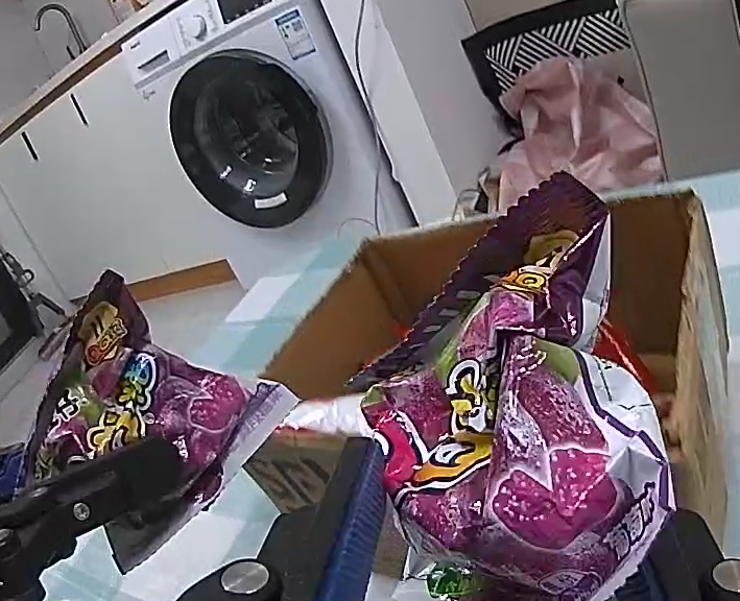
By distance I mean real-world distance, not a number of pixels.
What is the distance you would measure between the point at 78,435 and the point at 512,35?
1959 mm

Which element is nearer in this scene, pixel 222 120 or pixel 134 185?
pixel 222 120

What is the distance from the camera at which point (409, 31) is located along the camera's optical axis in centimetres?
158.8

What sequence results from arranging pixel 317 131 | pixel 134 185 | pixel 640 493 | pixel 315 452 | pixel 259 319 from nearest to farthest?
pixel 640 493 < pixel 315 452 < pixel 259 319 < pixel 317 131 < pixel 134 185

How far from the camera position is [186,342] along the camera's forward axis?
88.14 inches

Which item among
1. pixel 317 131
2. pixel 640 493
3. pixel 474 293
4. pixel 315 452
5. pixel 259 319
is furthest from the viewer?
pixel 317 131

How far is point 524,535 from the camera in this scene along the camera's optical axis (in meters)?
0.104

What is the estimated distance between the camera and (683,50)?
100.1 centimetres

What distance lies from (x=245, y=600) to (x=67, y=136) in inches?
104.86

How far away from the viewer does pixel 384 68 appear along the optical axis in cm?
154.0

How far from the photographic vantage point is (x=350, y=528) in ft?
0.312

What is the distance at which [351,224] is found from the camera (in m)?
1.913

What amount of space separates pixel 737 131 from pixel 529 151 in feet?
2.823

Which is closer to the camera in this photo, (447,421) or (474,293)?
(447,421)

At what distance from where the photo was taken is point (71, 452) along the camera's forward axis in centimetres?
22.4

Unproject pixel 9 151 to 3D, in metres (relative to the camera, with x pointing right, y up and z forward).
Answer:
(-1.711, 0.671, 2.597)

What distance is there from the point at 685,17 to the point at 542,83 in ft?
2.996

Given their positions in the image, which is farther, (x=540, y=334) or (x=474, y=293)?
(x=474, y=293)

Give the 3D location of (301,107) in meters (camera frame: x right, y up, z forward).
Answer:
(-0.194, 0.507, 1.650)

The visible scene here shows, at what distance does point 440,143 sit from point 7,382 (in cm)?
247.7

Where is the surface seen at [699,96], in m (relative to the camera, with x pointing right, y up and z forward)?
(0.603, 0.388, 1.039)

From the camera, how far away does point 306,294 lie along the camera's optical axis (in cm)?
69.4

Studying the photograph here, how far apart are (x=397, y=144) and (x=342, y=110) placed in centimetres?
17.4
